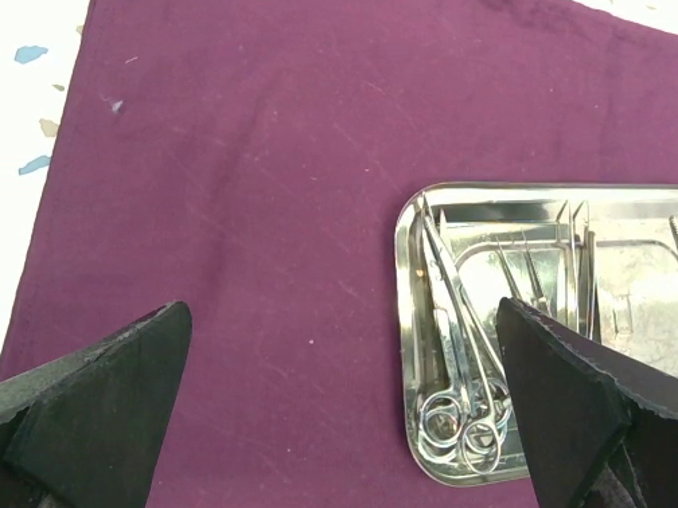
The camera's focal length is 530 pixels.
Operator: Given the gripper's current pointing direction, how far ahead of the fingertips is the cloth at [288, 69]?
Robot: Approximately 0.182 m
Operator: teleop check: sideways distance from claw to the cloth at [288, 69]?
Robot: Left 0.039 m
